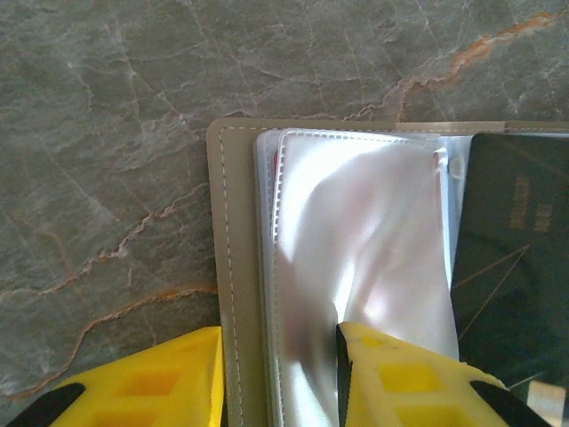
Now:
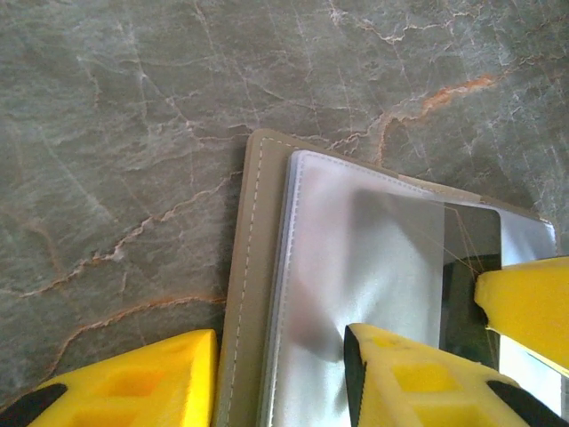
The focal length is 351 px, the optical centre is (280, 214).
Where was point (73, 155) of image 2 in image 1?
[73, 160]
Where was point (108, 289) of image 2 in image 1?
[116, 284]
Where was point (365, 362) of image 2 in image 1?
[351, 362]
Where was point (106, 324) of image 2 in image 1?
[116, 316]
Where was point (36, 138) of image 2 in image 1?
[39, 148]
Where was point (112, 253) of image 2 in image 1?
[117, 250]
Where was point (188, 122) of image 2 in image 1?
[181, 115]
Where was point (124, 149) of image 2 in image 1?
[120, 149]
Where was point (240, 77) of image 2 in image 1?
[233, 61]
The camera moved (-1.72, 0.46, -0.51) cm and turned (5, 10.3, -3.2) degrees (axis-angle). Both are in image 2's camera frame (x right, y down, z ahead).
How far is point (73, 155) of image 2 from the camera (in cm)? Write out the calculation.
Same point in image 1: (73, 160)
Lens distortion: small
Corrected for the turn = (73, 160) rotated by (-5, -10.3, 3.2) degrees = (-17, 171)
Shift in x = -17 - 73 = -90 px
Pixels from centre = -17 - 280 = -297 px
Depth = (focal length * move right - pixels from centre * move ahead) / shift = (351 * (-1.72) - (-297) * (-0.51)) / (-90) = (-603.72 - 151.47) / (-90) = -755.19 / (-90) = 8.4 cm
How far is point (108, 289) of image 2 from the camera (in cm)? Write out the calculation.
Same point in image 1: (116, 284)
Lens distortion: small
Corrected for the turn = (116, 284) rotated by (-5, -10.3, 3.2) degrees = (21, 314)
Shift in x = 21 - 108 = -87 px
Pixels from centre = 21 - 280 = -259 px
Depth = (focal length * move right - pixels from centre * move ahead) / shift = (351 * (-1.72) - (-259) * (-0.51)) / (-87) = (-603.72 - 132.09) / (-87) = -735.81 / (-87) = 8.5 cm
